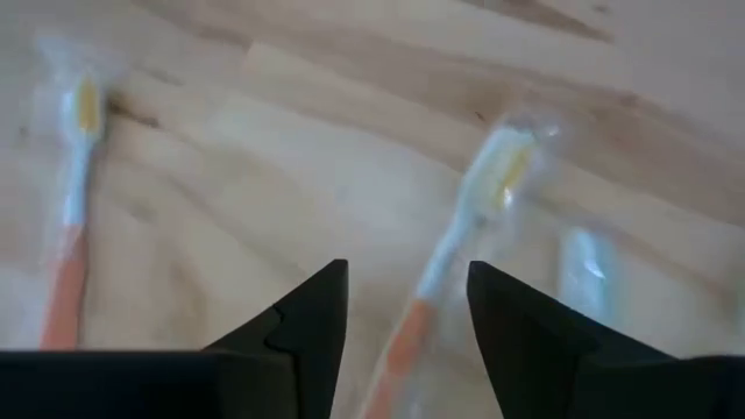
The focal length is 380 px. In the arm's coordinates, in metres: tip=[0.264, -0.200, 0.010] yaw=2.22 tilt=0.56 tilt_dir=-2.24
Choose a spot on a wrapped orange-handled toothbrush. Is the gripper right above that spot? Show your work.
Wrapped orange-handled toothbrush: at (466, 221)
Where the gripper would land: (412, 276)
Error right in the picture ≈ 0.019 m
Error up in the picture ≈ 0.018 m
Picture right, in the arm's axes = (cos(yaw), sin(yaw)) = (cos(2.22), sin(2.22)) = (-0.605, 0.797)
Picture up, in the arm's axes = (-sin(yaw), cos(yaw)) = (-0.797, -0.605)
Move = error right × picture right + error up × picture up = 0.019 × (-0.605, 0.797) + 0.018 × (-0.797, -0.605) = (-0.026, 0.004) m
New position = tip + move = (0.264, -0.200) + (-0.026, 0.004) = (0.238, -0.196) m
Length of the move = √((-0.026)² + 0.004²) = 0.026 m
Lined up (within 0.02 m)? 0.026 ≥ 0.02, so no
